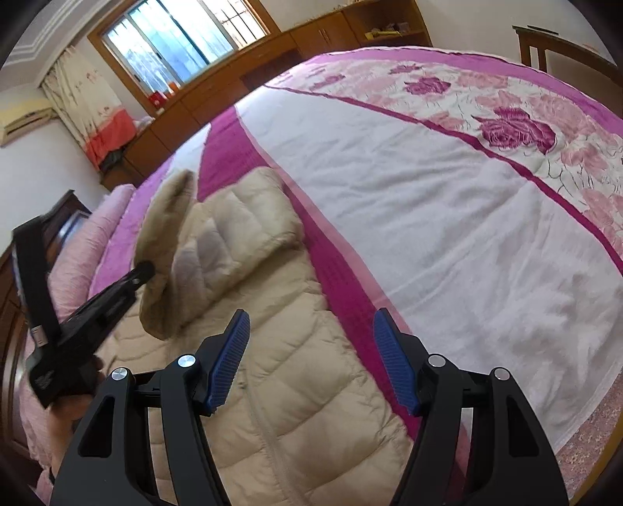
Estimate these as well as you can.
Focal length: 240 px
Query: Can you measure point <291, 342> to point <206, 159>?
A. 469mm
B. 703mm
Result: B
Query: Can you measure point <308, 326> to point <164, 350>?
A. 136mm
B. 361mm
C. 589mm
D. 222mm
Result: D
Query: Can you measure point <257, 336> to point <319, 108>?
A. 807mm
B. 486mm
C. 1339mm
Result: B
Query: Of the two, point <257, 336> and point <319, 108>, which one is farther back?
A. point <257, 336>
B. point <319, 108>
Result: B
